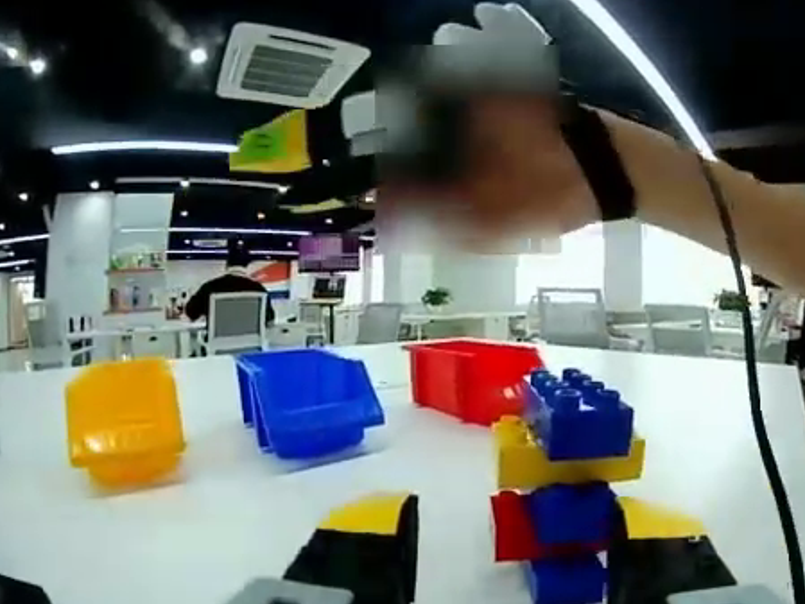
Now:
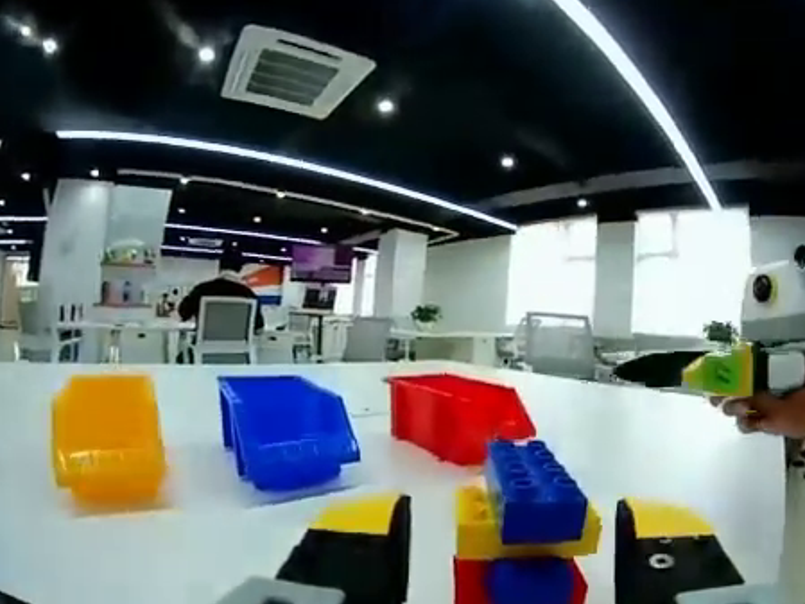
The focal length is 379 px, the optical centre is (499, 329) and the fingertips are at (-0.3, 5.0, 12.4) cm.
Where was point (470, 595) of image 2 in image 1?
[512, 535]
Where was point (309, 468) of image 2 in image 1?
[332, 435]
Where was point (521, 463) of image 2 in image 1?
[560, 382]
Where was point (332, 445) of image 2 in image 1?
[355, 410]
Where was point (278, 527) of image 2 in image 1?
[304, 493]
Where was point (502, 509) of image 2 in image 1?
[546, 426]
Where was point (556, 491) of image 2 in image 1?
[600, 401]
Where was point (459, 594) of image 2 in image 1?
[500, 535]
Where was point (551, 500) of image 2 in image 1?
[596, 410]
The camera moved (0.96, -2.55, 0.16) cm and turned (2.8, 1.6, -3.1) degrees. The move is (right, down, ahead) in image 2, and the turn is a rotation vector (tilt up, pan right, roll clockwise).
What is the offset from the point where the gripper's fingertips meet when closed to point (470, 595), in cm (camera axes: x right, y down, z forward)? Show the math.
In image 1: (512, 535)
Lens distortion: too large to triangulate
Estimated depth ≈ 14.1 cm
Right of the camera ≈ -1.3 cm
Down from the camera ≈ 12.1 cm
Offset = (right, down, depth) - fingertips = (-1.3, 12.1, 14.1) - (-0.3, 5.0, 12.4) = (-1.0, 7.1, 1.7) cm
Between the fingers? no
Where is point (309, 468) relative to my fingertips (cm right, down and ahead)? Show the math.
In image 1: (332, 435)
Lens distortion: too large to triangulate
Estimated depth ≈ 29.1 cm
Right of the camera ≈ -17.0 cm
Down from the camera ≈ 12.5 cm
Offset = (right, down, depth) - fingertips = (-17.0, 12.5, 29.1) - (-0.3, 5.0, 12.4) = (-16.7, 7.5, 16.7) cm
Between the fingers? no
